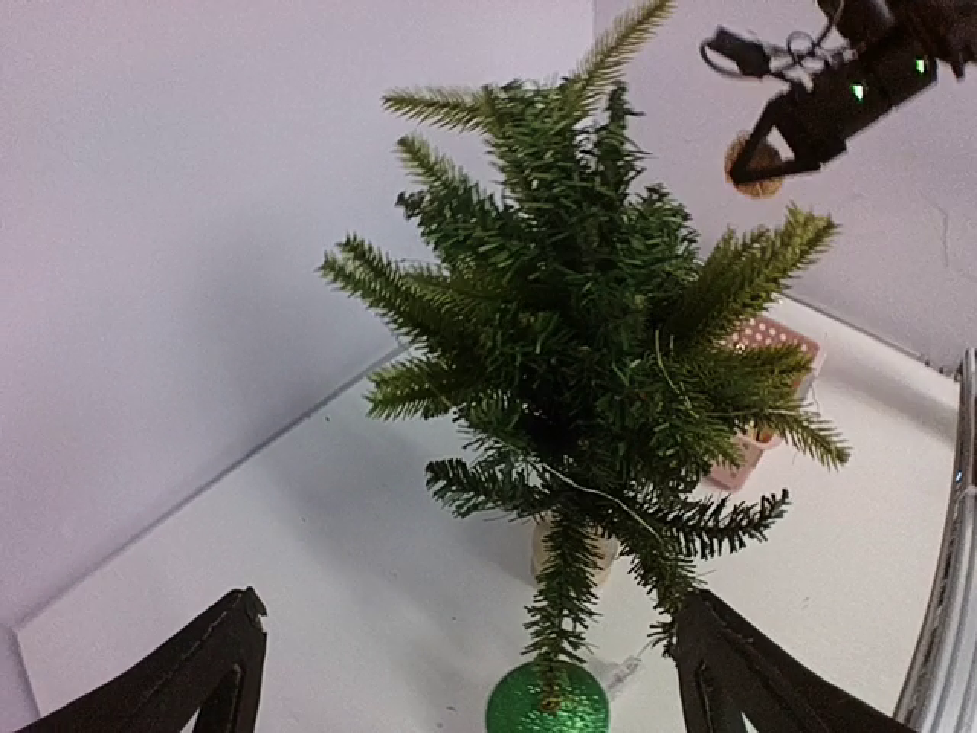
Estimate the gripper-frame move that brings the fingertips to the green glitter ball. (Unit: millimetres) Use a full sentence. From the current fingertip position, the green glitter ball is reached by moving 22 millimetres right, 197 millimetres down and 77 millimetres forward.
